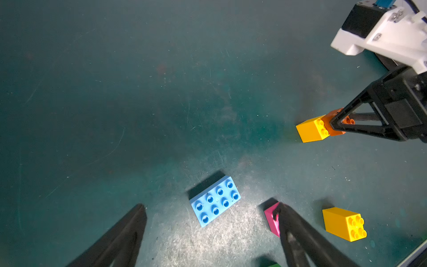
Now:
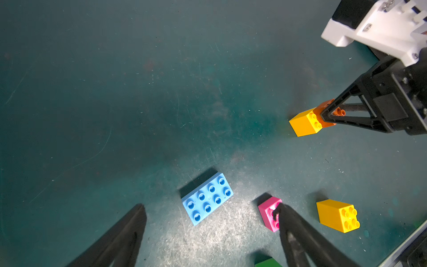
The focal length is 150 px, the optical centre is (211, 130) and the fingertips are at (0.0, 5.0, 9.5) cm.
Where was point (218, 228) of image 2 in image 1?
[225, 231]
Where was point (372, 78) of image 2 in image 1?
[383, 85]
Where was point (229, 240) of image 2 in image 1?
[235, 244]
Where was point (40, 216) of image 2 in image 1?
[54, 211]
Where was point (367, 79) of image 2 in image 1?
[378, 86]
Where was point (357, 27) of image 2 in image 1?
[366, 37]
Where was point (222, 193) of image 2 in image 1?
[230, 197]
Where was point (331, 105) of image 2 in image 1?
[341, 113]
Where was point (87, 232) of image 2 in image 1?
[98, 229]
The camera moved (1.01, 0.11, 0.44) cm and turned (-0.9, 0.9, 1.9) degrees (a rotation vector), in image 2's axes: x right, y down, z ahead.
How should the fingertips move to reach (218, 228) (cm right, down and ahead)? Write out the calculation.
In image 1: (225, 231)
Lens distortion: small
With the camera's turn undone = (225, 231) rotated by (0.9, -0.9, -1.9) degrees = (226, 227)
Parallax in x = 226 − 218 = 8 px, too small to triangulate
Depth by eye ≈ 20.6 cm
Right of the camera ≈ 0.9 cm
Down from the camera ≈ 12.7 cm
Offset = (right, down, depth) − fingertips = (0.9, 12.7, 20.6) − (0.0, 5.0, 9.5) = (0.9, 7.7, 11.1) cm
Between the fingers? no
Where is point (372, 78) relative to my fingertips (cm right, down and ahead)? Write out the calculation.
In image 1: (383, 85)
Lens distortion: small
With the camera's turn undone = (383, 85) rotated by (0.9, -0.9, -1.9) degrees = (377, 78)
Parallax in x = 377 − 372 = 5 px, too small to triangulate
Depth by eye ≈ 16.2 cm
Right of the camera ≈ 17.5 cm
Down from the camera ≈ -5.2 cm
Offset = (right, down, depth) − fingertips = (17.5, -5.2, 16.2) − (0.0, 5.0, 9.5) = (17.5, -10.2, 6.7) cm
Between the fingers? no
